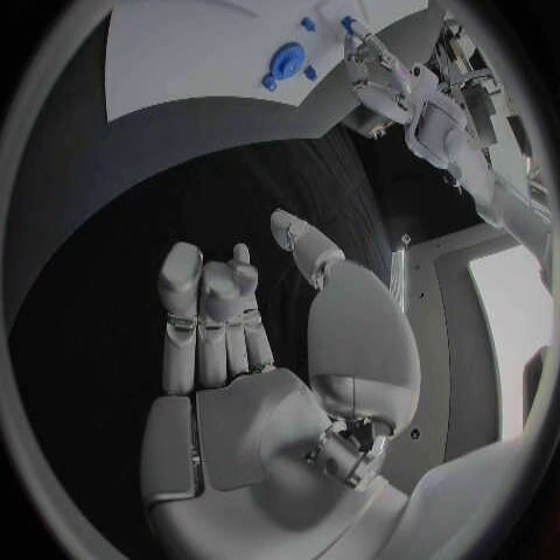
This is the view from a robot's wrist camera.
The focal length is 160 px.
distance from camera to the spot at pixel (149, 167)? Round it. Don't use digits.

nineteen centimetres

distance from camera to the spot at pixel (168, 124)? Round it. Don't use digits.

fifteen centimetres

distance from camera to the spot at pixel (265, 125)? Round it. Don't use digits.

thirty-three centimetres

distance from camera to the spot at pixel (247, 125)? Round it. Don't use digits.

twenty-nine centimetres

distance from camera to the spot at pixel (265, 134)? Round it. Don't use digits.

thirty-eight centimetres

